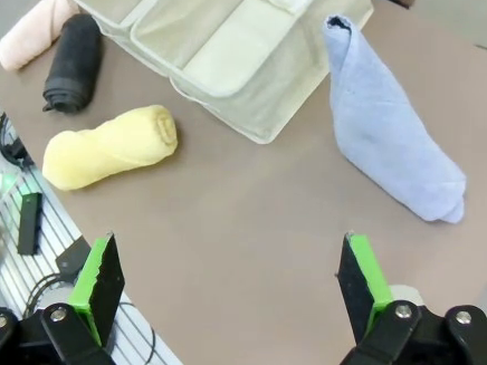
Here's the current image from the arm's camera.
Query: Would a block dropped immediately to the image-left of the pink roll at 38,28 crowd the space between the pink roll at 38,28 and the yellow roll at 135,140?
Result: no
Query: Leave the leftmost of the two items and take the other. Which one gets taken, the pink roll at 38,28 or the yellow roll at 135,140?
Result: the yellow roll
